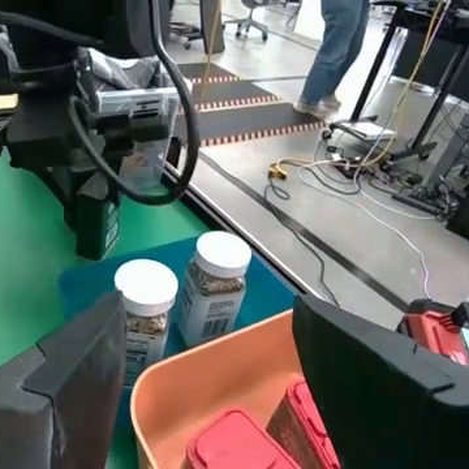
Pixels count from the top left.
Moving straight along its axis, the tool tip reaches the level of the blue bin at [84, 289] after 23.7 centimeters.
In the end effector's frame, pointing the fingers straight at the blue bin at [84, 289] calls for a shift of 9.1 centimeters to the left and 11.9 centimeters down.
